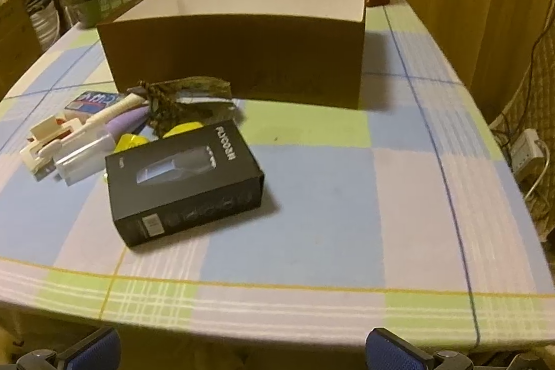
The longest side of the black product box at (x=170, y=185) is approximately 12.8 centimeters.
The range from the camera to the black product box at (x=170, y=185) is 30.4 centimeters.
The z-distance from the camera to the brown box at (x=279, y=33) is 36.4 centimeters.
